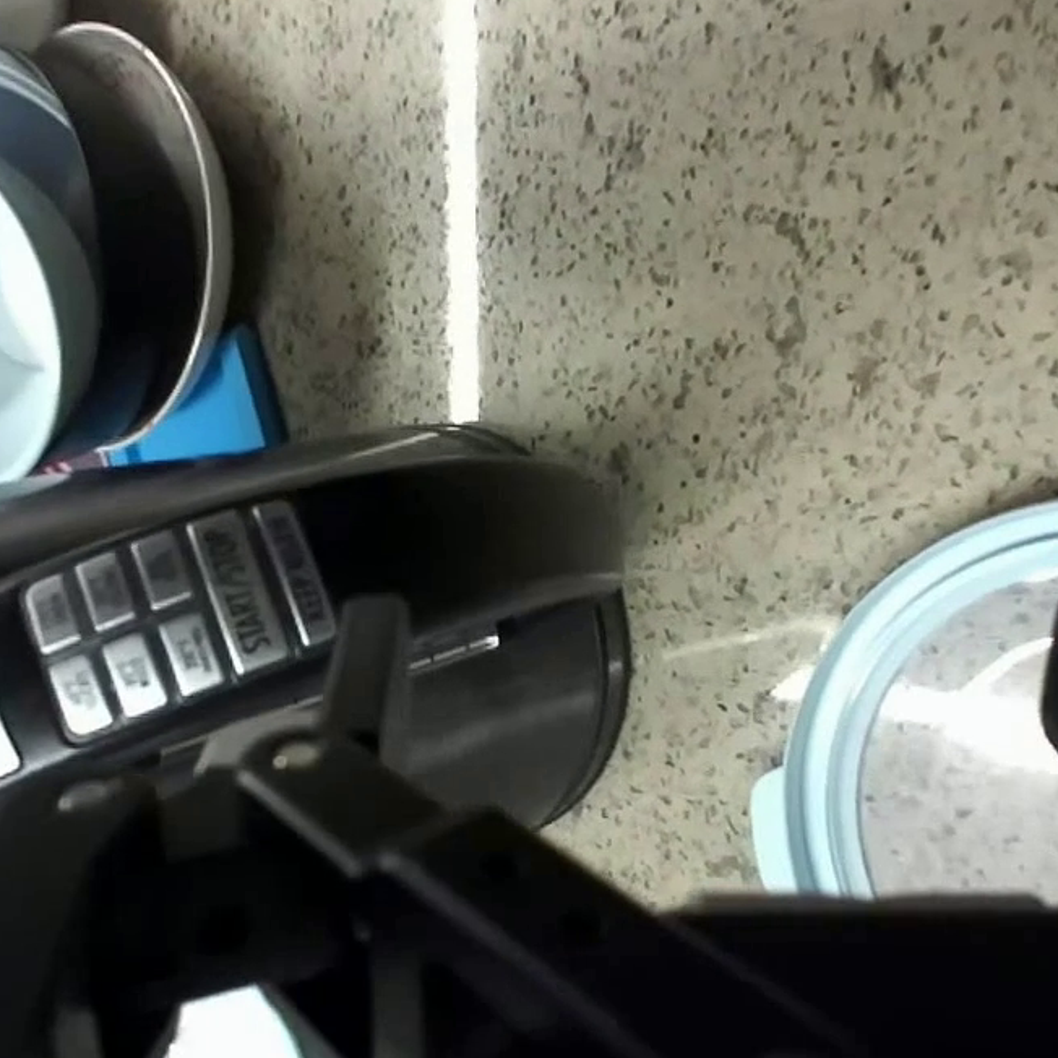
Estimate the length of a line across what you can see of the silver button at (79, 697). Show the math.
True size ~ 1.4 cm
Edge pixels: (63, 659), (94, 732)
Size in the image = sqrt((94 - 63)**2 + (732 - 659)**2) = 79 px
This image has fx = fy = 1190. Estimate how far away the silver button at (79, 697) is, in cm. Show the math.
Distance from the camera = focal length * true size / size in the image = 1190 * 1.4 / 79 = 21.1 cm
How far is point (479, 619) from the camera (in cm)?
24.6
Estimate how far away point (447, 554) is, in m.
0.241
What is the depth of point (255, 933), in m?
0.115
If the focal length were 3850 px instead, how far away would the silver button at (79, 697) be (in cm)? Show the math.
Distance from the camera = focal length * true size / size in the image = 3850 * 1.4 / 79 = 68.2 cm
